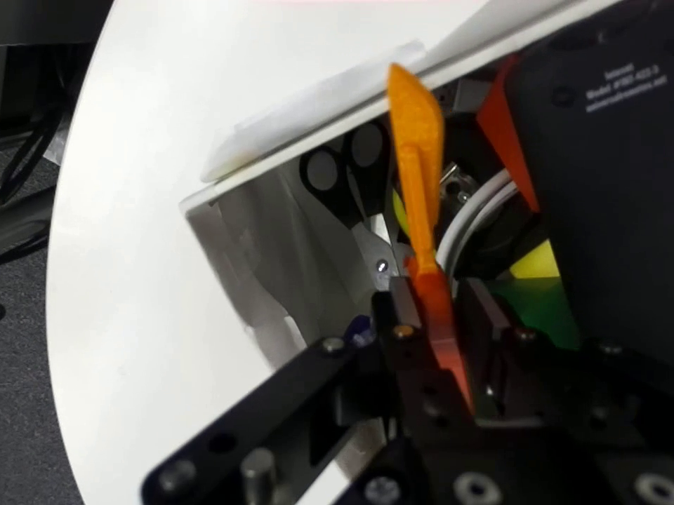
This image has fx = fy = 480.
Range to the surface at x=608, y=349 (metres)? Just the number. 0.117
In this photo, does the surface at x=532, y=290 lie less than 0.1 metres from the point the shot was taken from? Nope.
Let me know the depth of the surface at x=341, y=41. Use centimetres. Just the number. 23.8
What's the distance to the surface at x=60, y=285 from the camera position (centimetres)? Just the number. 34.2
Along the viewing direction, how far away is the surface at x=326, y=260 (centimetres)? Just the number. 27.5
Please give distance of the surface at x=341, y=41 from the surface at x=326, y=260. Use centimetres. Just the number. 11.6
